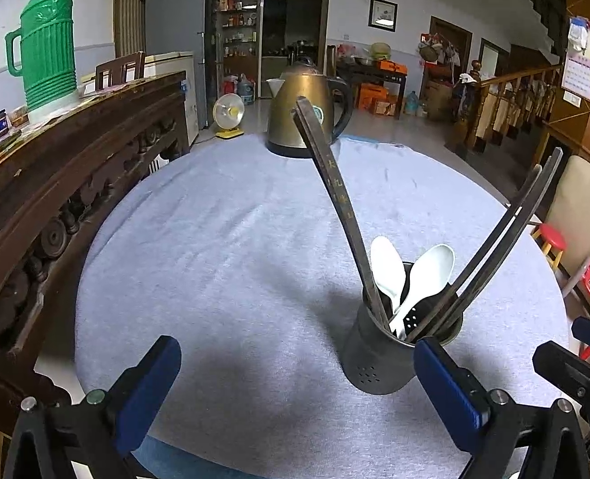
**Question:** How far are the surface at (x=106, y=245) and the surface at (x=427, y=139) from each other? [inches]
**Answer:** 140.7in

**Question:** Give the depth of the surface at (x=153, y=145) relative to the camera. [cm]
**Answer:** 61.5cm

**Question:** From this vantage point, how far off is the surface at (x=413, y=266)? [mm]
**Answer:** 201mm

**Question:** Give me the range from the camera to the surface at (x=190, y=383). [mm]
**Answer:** 212mm

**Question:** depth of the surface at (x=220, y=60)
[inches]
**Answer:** 116.1in

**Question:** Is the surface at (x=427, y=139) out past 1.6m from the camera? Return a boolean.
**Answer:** True

